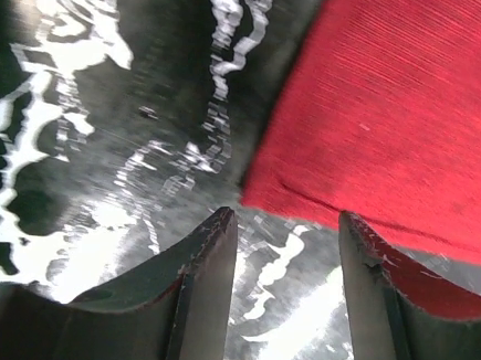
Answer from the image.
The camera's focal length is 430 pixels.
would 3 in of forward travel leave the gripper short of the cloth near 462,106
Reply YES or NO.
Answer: NO
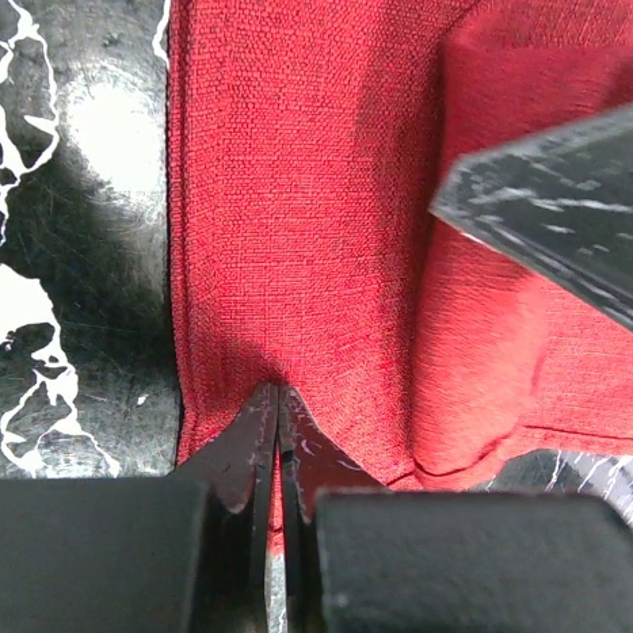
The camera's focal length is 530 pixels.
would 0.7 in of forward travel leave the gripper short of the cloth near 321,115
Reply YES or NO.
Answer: YES
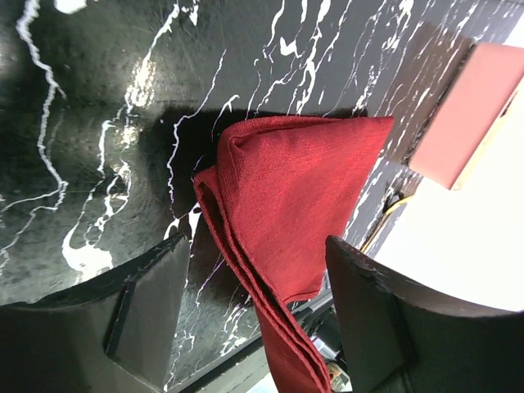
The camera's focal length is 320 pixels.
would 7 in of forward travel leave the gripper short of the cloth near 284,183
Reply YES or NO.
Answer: NO
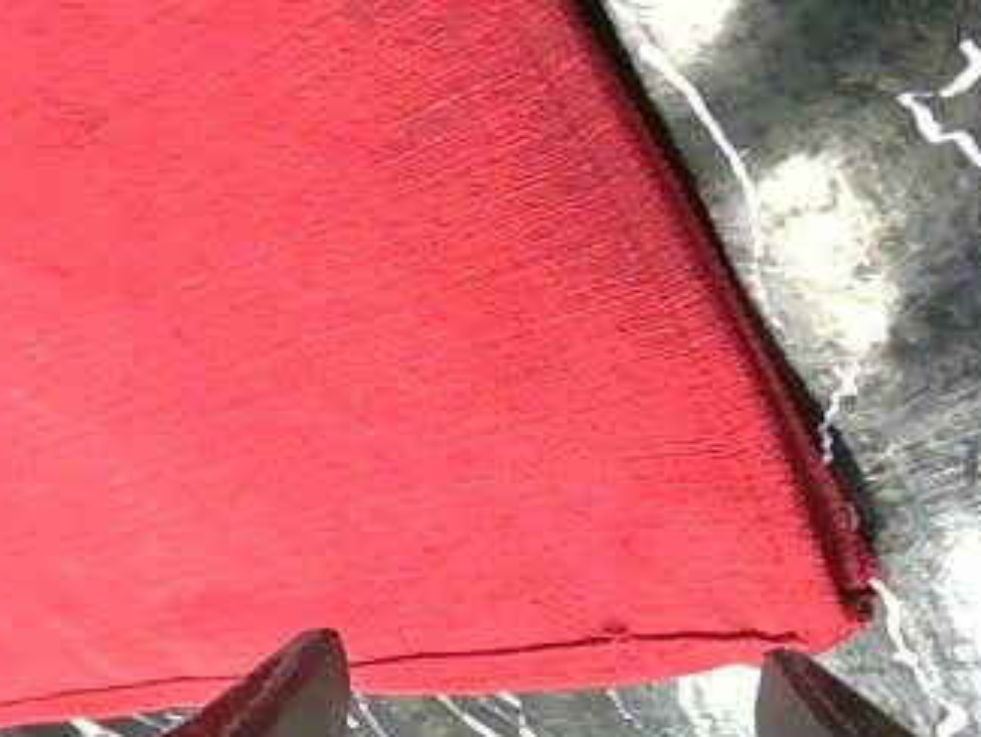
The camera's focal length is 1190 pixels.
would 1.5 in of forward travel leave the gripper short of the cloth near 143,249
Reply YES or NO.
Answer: YES
